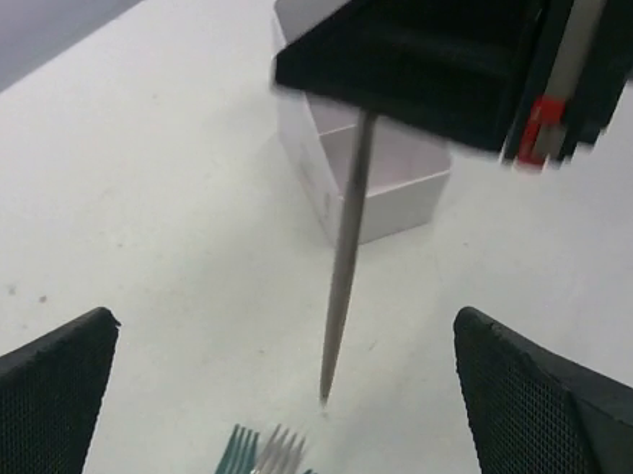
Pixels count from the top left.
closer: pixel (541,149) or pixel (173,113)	pixel (541,149)
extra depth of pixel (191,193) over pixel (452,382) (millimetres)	79
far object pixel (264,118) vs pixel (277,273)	pixel (264,118)
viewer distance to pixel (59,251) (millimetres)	450
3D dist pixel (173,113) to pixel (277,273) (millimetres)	197
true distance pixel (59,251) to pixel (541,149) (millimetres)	399
